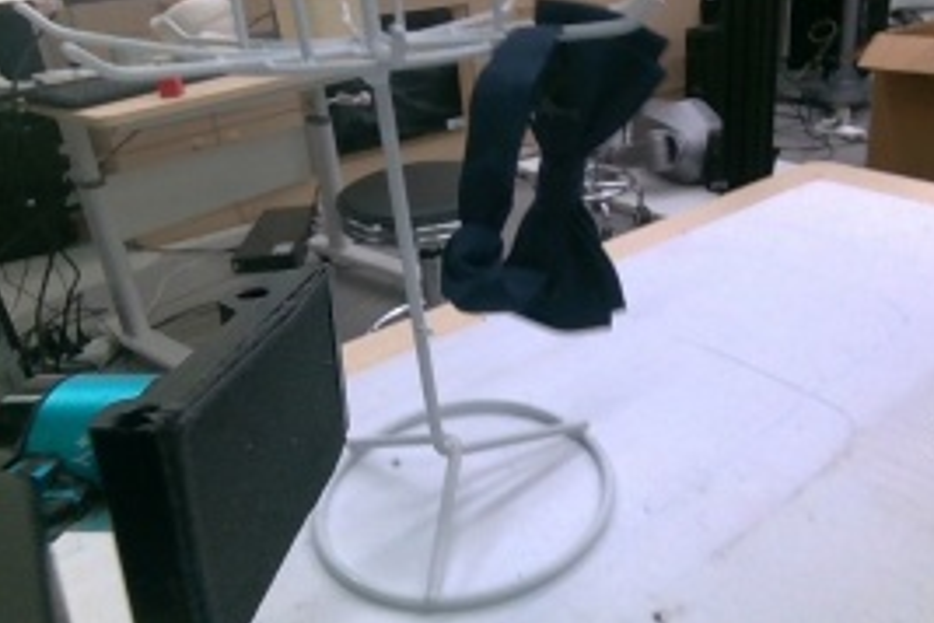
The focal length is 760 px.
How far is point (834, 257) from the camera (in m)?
0.571
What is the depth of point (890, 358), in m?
0.441
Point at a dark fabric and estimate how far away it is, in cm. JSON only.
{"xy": [568, 89], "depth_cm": 25.7}
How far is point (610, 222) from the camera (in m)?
2.311
